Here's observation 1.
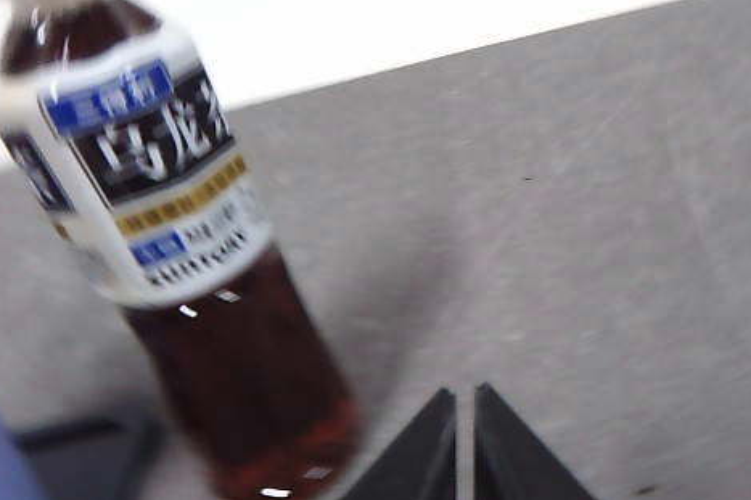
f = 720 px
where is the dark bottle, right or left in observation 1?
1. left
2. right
1
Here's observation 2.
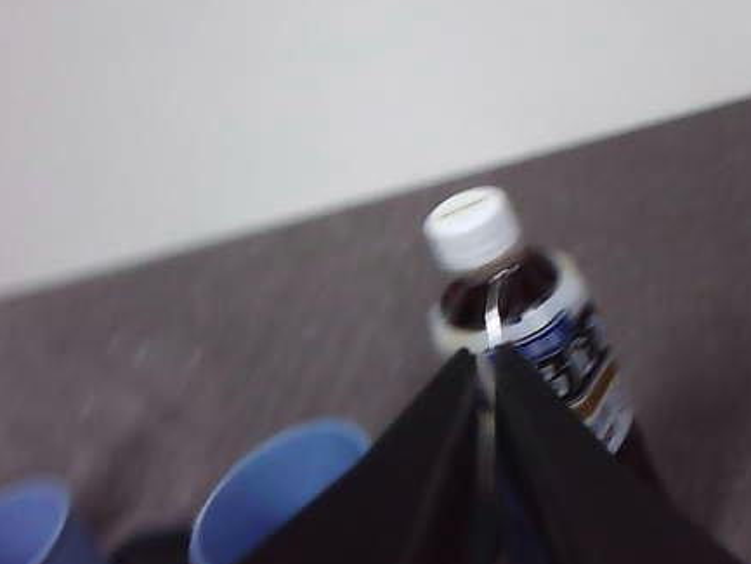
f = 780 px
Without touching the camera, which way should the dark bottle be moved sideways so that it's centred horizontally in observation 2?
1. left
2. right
1
